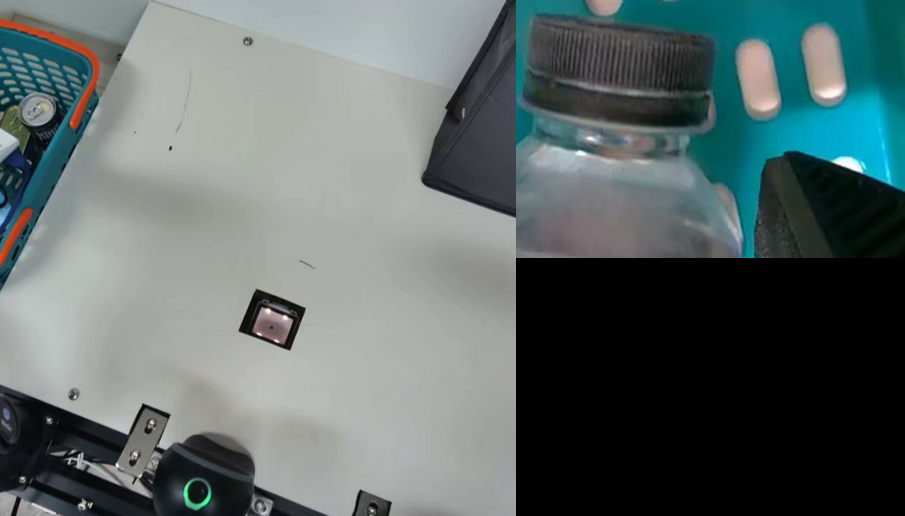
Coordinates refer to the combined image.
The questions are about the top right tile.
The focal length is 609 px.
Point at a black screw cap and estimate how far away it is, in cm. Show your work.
Pixel: (621, 75)
Endpoints: (527, 61), (710, 86)
Span in the image = √((710 − 527)² + (86 − 61)²) = 185 px
Real span ≈ 3.8 cm
Depth = focal length × real span ÷ span in the image = 609 × 3.8 ÷ 185 = 12.5 cm
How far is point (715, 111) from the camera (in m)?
0.168
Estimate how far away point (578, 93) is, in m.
0.116
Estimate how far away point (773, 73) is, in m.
0.165
